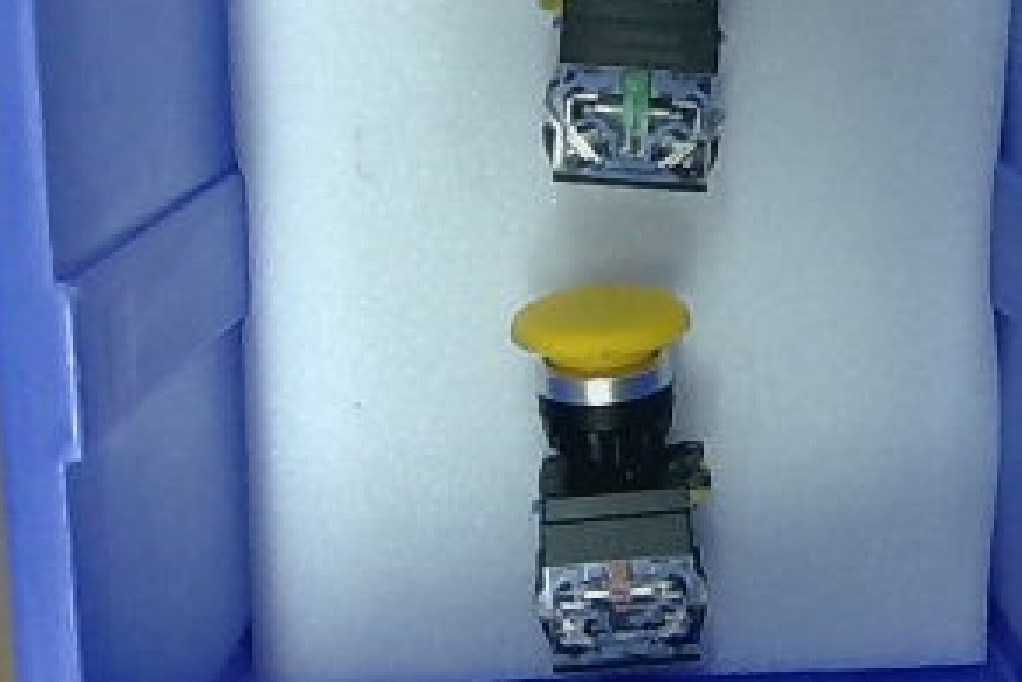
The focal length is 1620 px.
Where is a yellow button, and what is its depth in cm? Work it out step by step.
Pixel: (589, 330)
Edge pixels: (512, 330), (684, 330)
Size in the image = 684 − 512 = 172 px
Physical size ≈ 3.7 cm
Distance = focal length × physical size / size in the image = 1620 × 3.7 / 172 = 34.8 cm
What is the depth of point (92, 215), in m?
0.28
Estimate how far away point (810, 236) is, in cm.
36.7
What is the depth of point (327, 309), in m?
0.37
